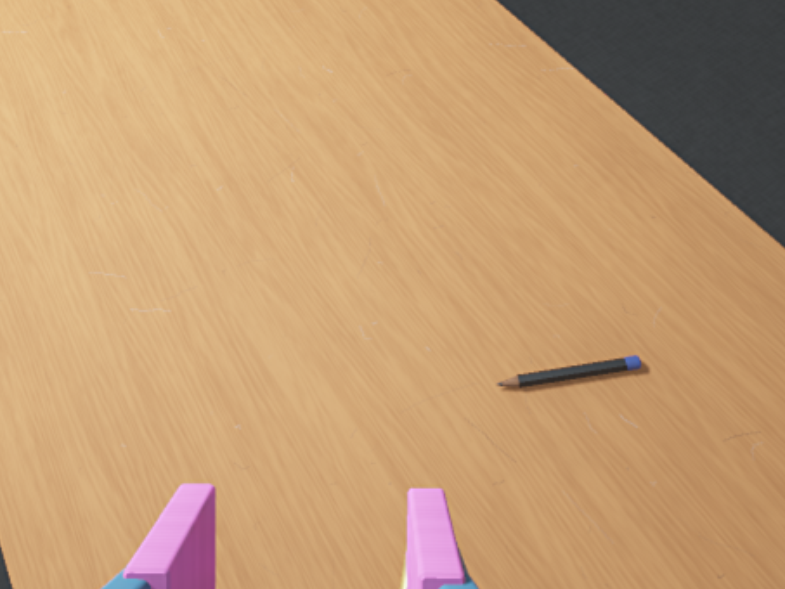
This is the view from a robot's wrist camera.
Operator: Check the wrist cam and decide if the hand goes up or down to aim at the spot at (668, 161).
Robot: Up, in its own frame.
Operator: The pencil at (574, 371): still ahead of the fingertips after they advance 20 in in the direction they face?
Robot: Nope.
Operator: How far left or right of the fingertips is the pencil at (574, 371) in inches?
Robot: About 5.2 in to the right, I think.
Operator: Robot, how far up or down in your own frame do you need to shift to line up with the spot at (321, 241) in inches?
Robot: Approximately 1.2 in up.
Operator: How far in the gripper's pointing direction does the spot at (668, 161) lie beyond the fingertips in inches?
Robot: That'd be 14.9 in.
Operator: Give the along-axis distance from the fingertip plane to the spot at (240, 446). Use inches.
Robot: 11.9 in.
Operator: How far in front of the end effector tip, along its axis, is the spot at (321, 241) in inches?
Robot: Still 15.0 in.
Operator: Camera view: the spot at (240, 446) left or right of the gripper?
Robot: Left, that's it.
